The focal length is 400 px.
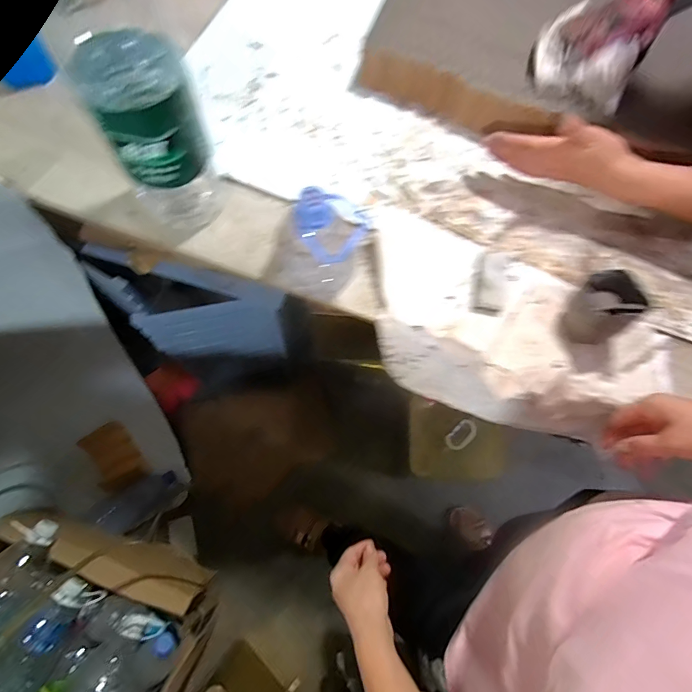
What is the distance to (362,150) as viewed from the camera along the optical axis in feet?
1.847

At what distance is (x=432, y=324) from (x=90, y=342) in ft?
3.055

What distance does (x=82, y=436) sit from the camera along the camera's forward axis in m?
1.094

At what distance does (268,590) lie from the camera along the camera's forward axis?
115.3 centimetres

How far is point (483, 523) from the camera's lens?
119.9 centimetres

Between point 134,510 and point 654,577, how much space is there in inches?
48.29

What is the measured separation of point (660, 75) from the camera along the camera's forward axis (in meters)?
0.580

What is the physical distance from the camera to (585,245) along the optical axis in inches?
20.75

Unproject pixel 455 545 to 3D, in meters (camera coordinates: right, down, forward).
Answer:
(0.328, 0.599, 1.214)

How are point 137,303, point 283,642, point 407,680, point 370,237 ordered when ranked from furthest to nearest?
point 283,642 > point 137,303 > point 370,237 > point 407,680

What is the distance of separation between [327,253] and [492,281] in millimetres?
203

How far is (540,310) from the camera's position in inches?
19.13

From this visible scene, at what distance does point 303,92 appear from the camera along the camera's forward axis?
59.9 centimetres

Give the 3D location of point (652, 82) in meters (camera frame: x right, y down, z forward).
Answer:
(0.419, -0.360, 0.553)

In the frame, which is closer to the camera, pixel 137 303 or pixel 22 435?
pixel 137 303

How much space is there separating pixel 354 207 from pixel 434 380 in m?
0.254

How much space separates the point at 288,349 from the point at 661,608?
95.1cm

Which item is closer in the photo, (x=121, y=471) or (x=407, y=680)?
(x=407, y=680)

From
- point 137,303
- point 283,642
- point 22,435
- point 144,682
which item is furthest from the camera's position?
point 283,642

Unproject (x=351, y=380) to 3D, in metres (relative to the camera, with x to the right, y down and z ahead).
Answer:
(0.016, 0.103, 1.219)

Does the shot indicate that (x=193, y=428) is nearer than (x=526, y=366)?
No

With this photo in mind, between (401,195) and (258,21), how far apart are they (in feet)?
1.305

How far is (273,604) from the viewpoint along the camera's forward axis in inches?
45.21
